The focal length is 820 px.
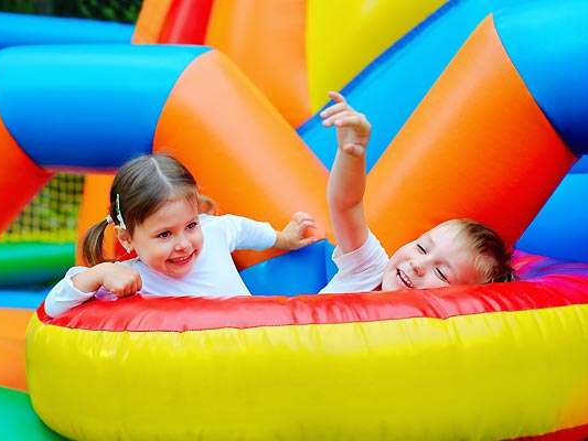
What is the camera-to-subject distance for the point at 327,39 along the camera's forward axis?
7.21 ft

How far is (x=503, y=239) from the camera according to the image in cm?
160

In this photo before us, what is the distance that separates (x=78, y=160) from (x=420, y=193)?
0.75m

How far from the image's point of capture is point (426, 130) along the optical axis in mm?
1584

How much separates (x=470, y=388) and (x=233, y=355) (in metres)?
0.34

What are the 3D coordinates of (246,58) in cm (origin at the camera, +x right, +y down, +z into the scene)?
(-13, -45, 226)

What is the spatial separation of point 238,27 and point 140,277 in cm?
109

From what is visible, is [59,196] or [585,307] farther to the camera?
[59,196]

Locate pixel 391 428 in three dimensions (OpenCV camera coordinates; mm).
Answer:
(138, 295, 1165)

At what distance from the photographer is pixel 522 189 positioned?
1.52m

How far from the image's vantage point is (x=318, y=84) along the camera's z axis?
2.20 m

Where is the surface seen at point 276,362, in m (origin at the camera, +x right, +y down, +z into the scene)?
(-0.02, 0.20, 1.14)

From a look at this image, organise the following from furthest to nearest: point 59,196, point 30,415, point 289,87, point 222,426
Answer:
point 59,196
point 289,87
point 30,415
point 222,426

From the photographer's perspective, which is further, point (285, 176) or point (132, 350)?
point (285, 176)

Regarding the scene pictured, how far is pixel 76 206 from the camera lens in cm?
544

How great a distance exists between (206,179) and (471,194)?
56cm

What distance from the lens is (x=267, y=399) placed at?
1.14m

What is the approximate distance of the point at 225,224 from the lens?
165 centimetres

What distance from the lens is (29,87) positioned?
1755 mm

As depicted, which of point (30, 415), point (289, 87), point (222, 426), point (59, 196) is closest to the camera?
point (222, 426)

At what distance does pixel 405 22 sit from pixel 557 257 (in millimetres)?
705

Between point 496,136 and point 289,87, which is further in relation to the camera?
point 289,87

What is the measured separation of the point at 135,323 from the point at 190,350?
0.38 feet
